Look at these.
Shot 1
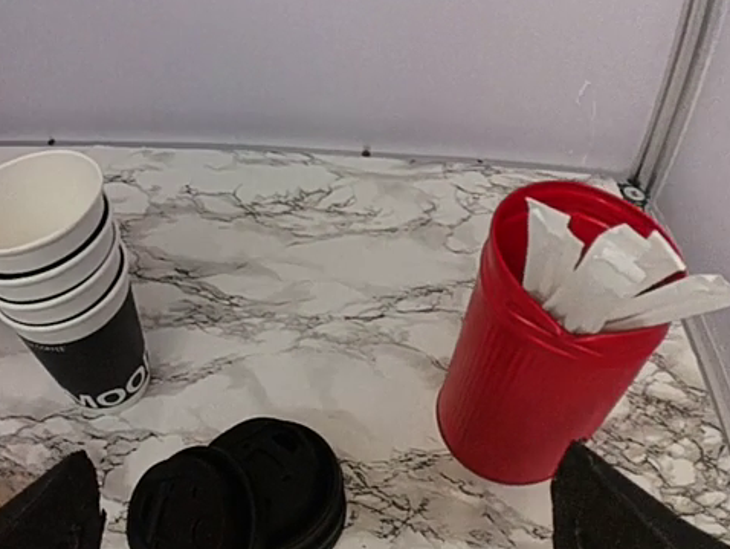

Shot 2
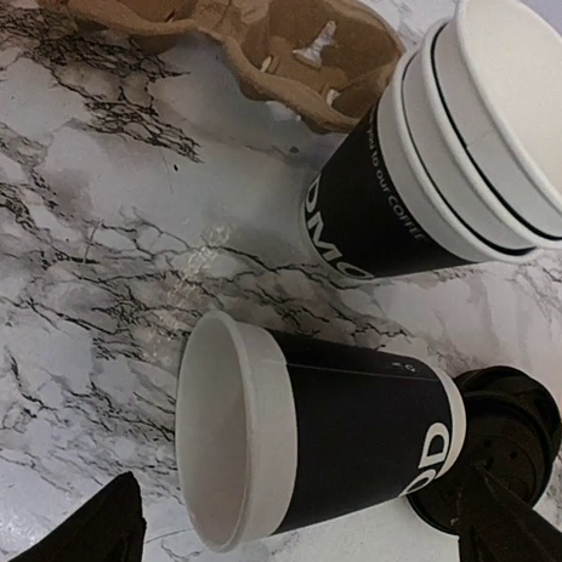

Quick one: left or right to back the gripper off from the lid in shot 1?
Right
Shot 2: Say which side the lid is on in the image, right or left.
Right
